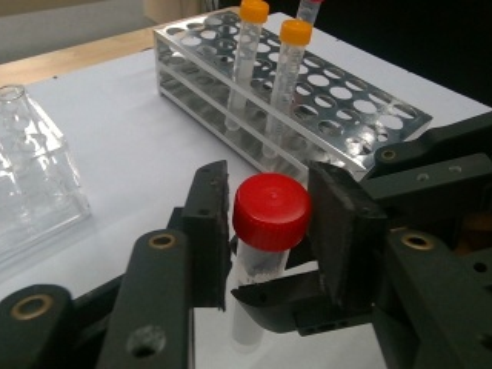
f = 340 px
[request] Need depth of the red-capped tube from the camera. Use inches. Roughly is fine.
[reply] 4 inches
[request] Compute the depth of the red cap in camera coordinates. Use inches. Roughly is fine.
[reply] 4 inches
